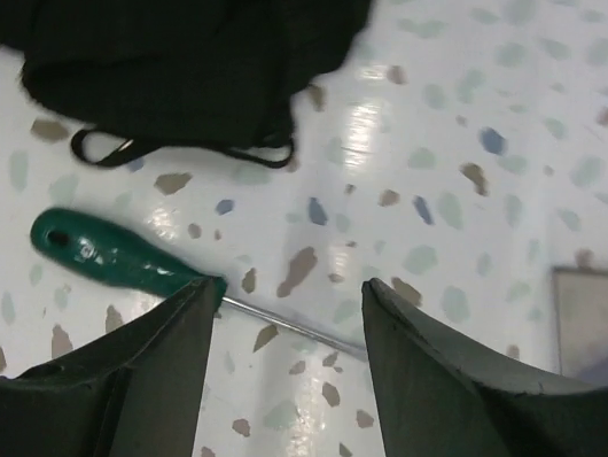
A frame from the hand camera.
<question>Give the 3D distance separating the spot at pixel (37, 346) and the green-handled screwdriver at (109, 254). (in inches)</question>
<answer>3.0 in</answer>
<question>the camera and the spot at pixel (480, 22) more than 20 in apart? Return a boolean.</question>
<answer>false</answer>
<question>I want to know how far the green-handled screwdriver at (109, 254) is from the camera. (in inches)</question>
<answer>8.3 in</answer>
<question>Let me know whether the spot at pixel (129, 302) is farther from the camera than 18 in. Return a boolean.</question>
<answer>false</answer>
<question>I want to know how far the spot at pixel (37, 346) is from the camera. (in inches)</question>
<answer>9.3 in</answer>
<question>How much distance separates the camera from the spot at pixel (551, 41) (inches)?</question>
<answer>9.9 in</answer>
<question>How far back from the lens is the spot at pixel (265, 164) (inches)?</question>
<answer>9.4 in</answer>
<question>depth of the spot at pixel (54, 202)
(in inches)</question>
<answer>9.3 in</answer>
